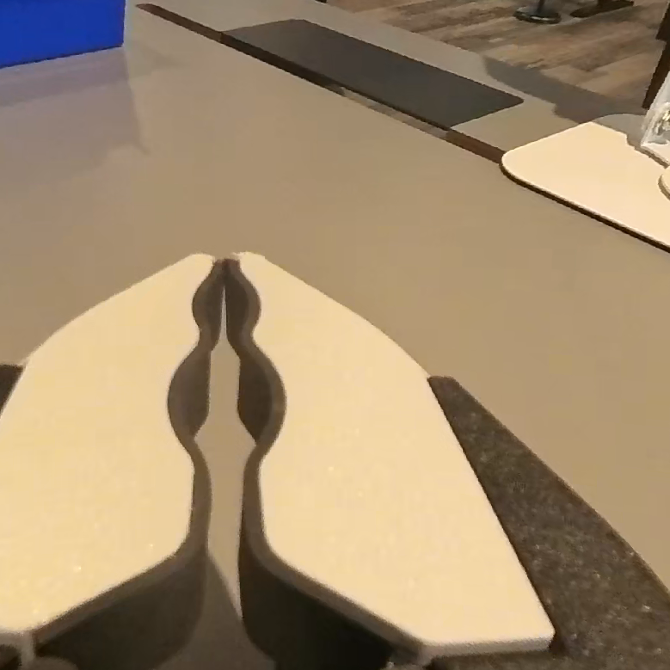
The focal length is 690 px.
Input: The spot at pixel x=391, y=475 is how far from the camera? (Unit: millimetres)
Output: 81
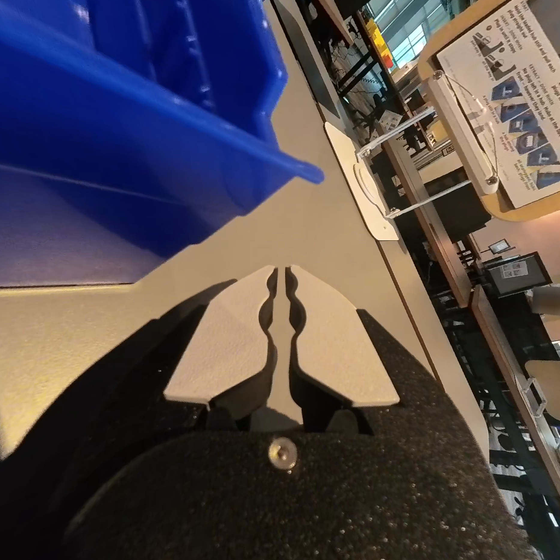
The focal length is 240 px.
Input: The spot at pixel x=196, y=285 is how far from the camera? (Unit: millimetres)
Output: 143
